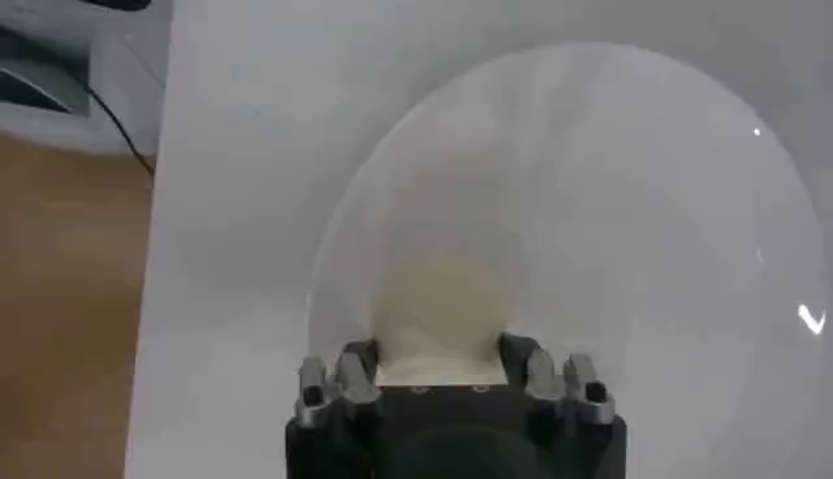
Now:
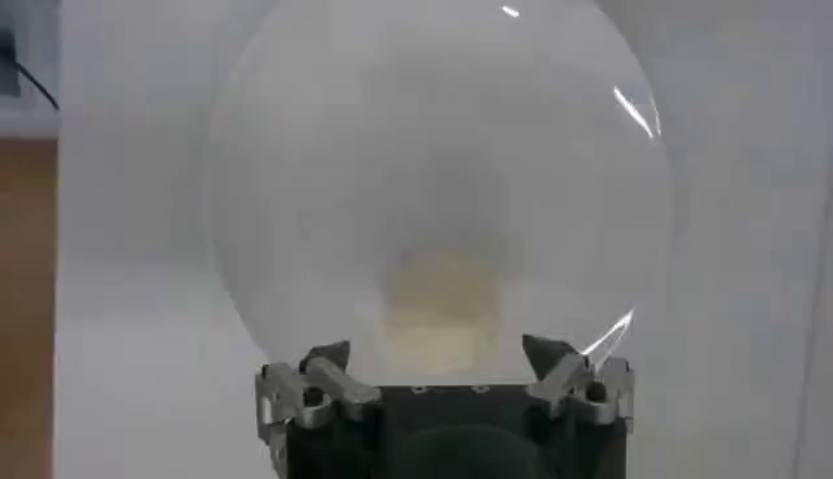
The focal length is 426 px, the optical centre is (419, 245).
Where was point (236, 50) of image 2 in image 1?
[346, 152]
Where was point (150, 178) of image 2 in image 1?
[241, 293]
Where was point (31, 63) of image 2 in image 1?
[103, 86]
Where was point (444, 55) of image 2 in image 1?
[579, 166]
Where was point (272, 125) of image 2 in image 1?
[383, 244]
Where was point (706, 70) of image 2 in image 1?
out of view
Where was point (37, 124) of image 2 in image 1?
[101, 142]
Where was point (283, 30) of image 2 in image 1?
[407, 141]
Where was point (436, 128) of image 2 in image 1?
[561, 247]
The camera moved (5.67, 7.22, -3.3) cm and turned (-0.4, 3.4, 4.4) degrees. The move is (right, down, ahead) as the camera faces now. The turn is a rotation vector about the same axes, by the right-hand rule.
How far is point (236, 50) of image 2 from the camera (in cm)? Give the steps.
Match in image 1: (346, 152)
Lens distortion: small
With the camera's turn undone = (346, 152) rotated by (0.4, -3.4, -4.4) degrees = (312, 155)
Parallax in y = 155 - 50 = 105 px
Pixels from centre = 155 - 245 = -90 px
Depth = (focal length * move down - pixels from centre * move ahead) / parallax = (426 * 7.22 - (-90) * (-3.3)) / 105 = (3075.72 - 297) / 105 = 2778.72 / 105 = 26.5 cm
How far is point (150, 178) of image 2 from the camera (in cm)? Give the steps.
Match in image 1: (241, 293)
Lens distortion: small
With the camera's turn undone = (241, 293) rotated by (0.4, -3.4, -4.4) degrees = (215, 306)
Parallax in y = 306 - 178 = 128 px
Pixels from centre = 306 - 245 = 61 px
Depth = (focal length * move down - pixels from centre * move ahead) / parallax = (426 * 7.22 - 61 * (-3.3)) / 128 = (3075.72 - (-201.3)) / 128 = 3277.02 / 128 = 25.6 cm
